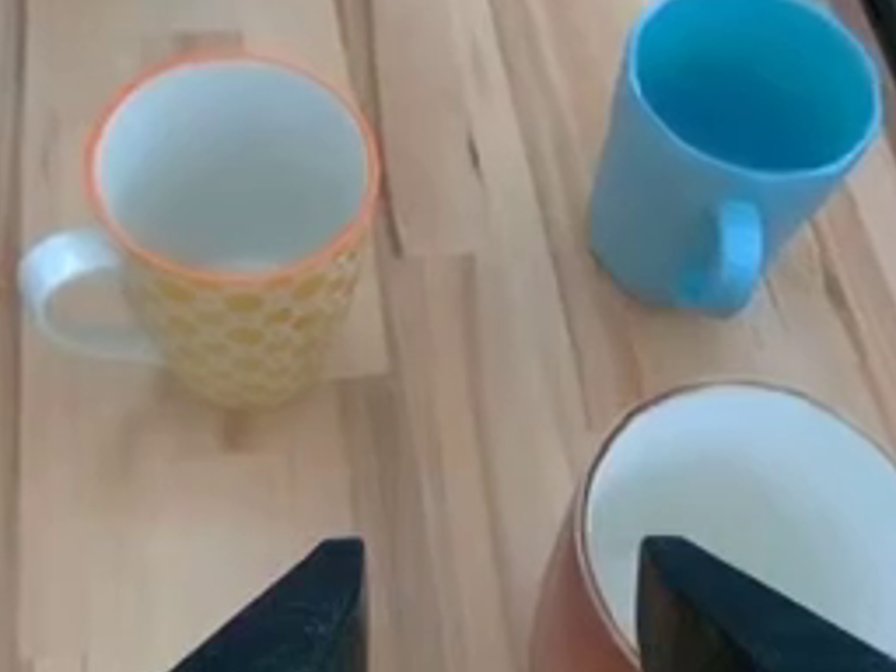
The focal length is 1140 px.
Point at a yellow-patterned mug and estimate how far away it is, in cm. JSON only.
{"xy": [232, 148], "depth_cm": 37.1}
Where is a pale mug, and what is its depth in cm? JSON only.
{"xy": [740, 470], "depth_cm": 29.4}
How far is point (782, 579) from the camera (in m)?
0.281
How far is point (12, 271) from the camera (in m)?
0.435
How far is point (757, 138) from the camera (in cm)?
43.7
